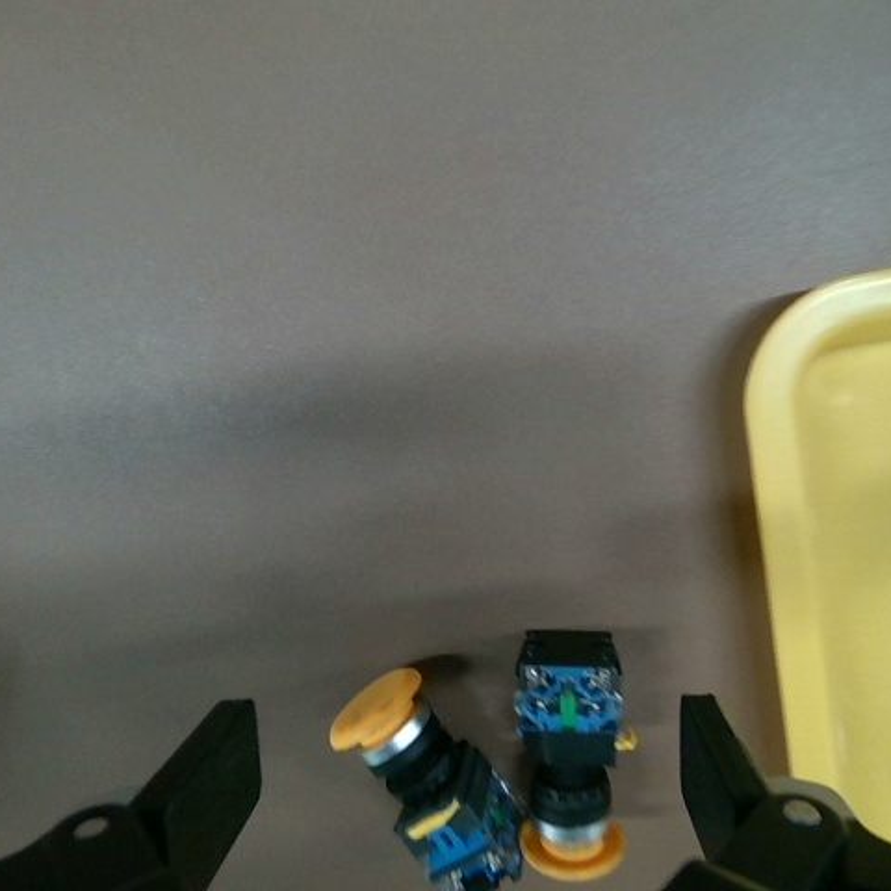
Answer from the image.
Tell me the distance from the viewpoint to the orange-yellow cap at (383, 706). Report lengths in cm. Answer: 25 centimeters
How much length does the orange-yellow cap at (383, 706) have? Report lengths in cm. Answer: 4 centimeters
